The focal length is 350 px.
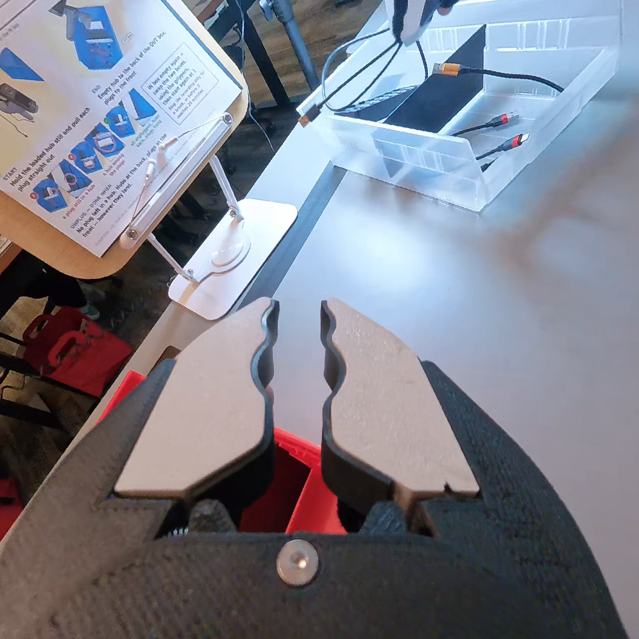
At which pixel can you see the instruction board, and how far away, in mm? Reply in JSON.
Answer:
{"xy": [58, 93], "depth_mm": 348}

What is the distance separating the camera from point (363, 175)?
1.731 feet

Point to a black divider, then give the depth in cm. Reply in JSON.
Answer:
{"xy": [445, 88], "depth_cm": 45.9}

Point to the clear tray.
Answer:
(556, 124)

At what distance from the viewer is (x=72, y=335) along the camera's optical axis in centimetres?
148.8

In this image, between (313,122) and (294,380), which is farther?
(313,122)

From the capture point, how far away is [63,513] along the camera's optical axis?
5.6cm

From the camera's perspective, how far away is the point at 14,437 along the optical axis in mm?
1805

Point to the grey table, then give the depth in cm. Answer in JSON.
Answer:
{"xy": [512, 338], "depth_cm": 31.9}

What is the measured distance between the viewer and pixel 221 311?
497 millimetres

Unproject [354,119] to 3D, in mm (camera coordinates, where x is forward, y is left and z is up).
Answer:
(462, -43, 261)

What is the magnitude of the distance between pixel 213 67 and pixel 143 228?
0.227m

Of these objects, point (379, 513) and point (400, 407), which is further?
point (400, 407)

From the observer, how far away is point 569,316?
0.310 m

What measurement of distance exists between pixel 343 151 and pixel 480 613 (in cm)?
54.0

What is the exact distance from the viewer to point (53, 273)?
1717mm

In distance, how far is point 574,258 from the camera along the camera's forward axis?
0.334 meters

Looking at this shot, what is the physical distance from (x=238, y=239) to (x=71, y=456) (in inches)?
20.78

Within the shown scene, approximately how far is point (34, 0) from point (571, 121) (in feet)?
1.907

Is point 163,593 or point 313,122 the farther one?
point 313,122

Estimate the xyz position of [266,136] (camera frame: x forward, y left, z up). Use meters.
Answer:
(2.318, 0.373, 1.215)
